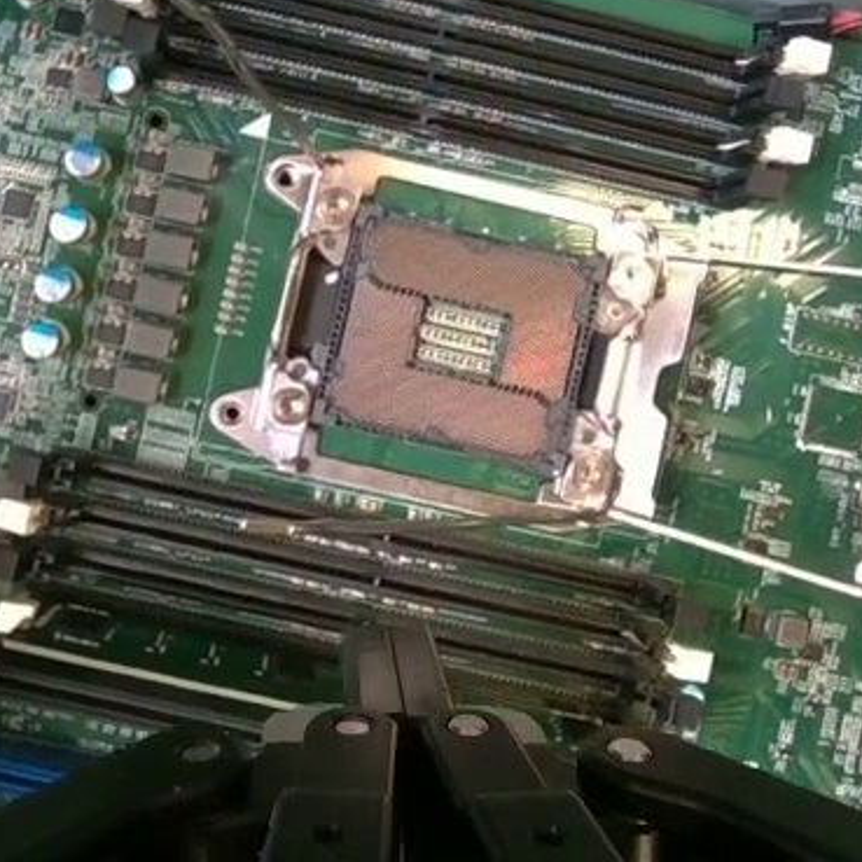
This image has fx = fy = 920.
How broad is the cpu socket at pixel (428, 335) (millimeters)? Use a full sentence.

From the image, the width of the cpu socket at pixel (428, 335) is estimated at 85 mm.

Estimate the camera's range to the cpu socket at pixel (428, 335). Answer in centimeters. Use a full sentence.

The distance between the lens and the cpu socket at pixel (428, 335) is 21 cm.

